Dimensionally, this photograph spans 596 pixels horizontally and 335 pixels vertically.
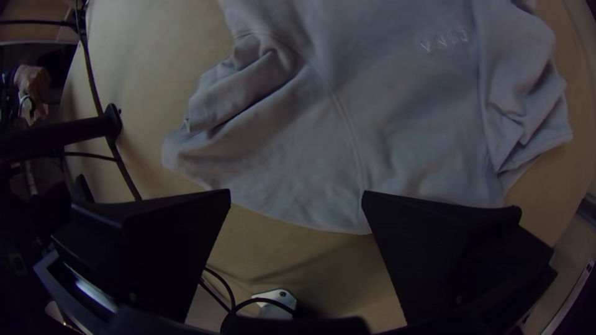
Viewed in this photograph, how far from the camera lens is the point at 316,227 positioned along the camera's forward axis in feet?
0.58

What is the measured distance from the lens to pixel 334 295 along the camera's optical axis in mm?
190

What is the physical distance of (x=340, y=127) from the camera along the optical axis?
159 millimetres

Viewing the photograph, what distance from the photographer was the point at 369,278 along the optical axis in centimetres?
17.8

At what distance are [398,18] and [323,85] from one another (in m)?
0.09

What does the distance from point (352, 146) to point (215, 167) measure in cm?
11.8

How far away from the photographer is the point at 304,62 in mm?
155

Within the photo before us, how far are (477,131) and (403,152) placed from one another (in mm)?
77

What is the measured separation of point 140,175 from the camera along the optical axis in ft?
0.69

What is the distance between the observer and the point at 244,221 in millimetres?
190

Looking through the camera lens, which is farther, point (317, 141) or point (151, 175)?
point (151, 175)

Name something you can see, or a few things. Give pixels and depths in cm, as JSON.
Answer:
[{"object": "shirt", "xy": [410, 111], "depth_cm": 14.6}]

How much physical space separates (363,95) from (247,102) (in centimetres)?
8.6

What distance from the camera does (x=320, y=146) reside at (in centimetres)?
16.4

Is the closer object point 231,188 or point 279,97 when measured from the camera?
point 279,97

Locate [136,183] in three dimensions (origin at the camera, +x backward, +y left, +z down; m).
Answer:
(-0.217, 0.210, 0.055)

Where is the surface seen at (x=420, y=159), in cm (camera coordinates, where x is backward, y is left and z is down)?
(-15.1, -9.9, 1.5)

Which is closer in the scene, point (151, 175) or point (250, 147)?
point (250, 147)
